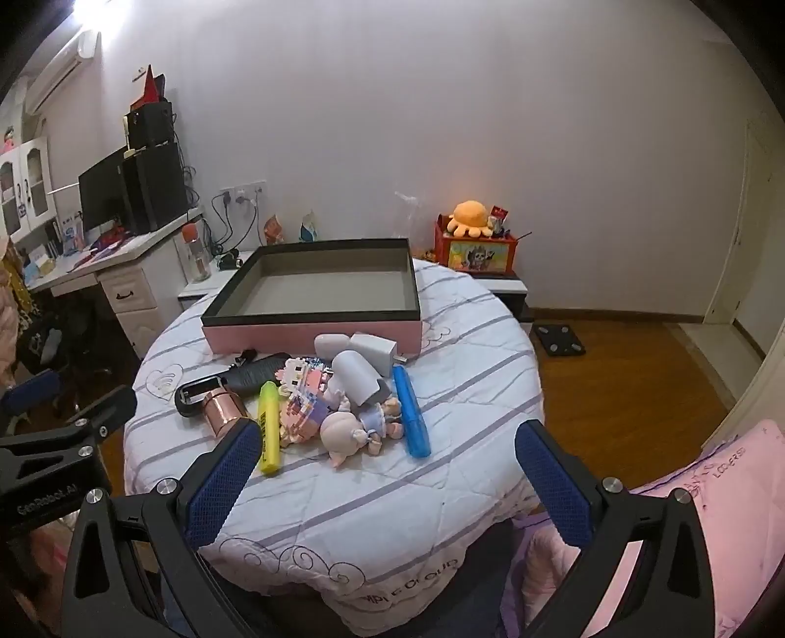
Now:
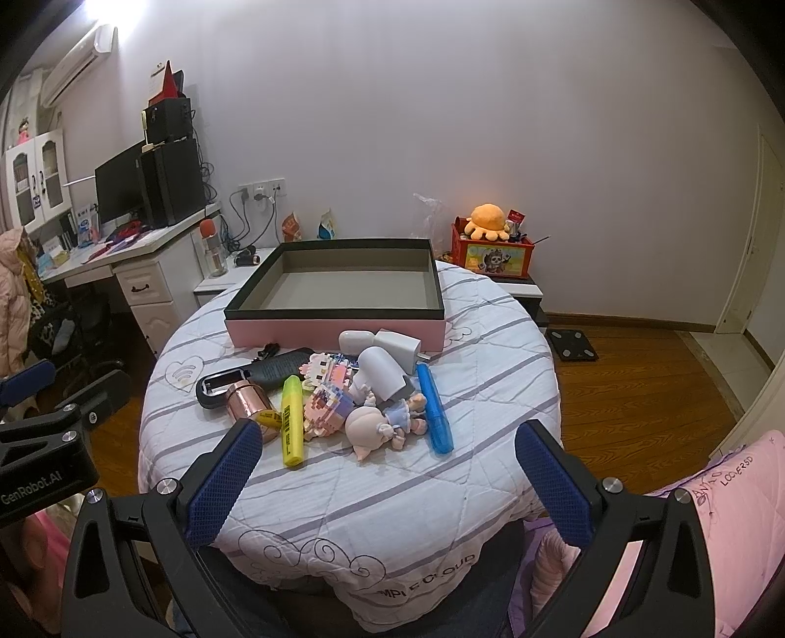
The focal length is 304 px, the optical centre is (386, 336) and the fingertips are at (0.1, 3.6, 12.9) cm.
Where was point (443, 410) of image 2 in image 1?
[420, 413]
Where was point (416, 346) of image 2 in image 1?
[391, 349]
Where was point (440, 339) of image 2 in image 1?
[417, 340]
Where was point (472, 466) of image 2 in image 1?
[450, 470]
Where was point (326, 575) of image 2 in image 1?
[307, 582]
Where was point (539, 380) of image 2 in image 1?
[520, 379]
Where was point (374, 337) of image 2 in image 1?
[349, 341]
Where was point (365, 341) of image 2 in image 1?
[341, 345]
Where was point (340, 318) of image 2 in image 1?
[316, 321]
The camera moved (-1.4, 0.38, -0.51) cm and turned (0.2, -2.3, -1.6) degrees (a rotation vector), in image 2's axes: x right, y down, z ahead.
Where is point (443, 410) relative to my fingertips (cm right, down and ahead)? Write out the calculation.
Same point in image 1: (420, 413)
Lens distortion: too large to triangulate
Estimated depth ~ 28.2 cm
Right of the camera ~ 5.5 cm
Down from the camera ~ 7.1 cm
Offset = (right, down, depth) - fingertips = (5.5, 7.1, 28.2) - (0.1, 3.6, 12.9) = (5.4, 3.5, 15.3) cm
Between the fingers? no
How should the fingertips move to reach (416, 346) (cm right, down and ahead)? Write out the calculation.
Same point in image 1: (391, 349)
Lens distortion: small
Corrected for the turn = (391, 349) rotated by (-0.2, 2.3, 1.6) degrees = (403, 350)
Disparity in x = 403 - 416 = -13 px
Pixels from centre = 403 - 386 = 17 px
Depth = (focal length * move right - pixels from centre * move ahead) / disparity = (304 * (-1.4) - 17 * (-0.51)) / (-13) = (-425.6 - (-8.67)) / (-13) = -416.93 / (-13) = 32.1 cm
Right of the camera = (x - centre x) * depth / focal length = (416 - 386) * 32.1 / 304 = 3.2 cm
Down from the camera = (y - centre y) * depth / focal length = (346 - 336) * 32.1 / 304 = 1.1 cm
Offset = (right, down, depth) - fingertips = (3.2, 1.1, 32.1) - (0.1, 3.6, 12.9) = (3.1, -2.5, 19.2) cm
Between the fingers? no
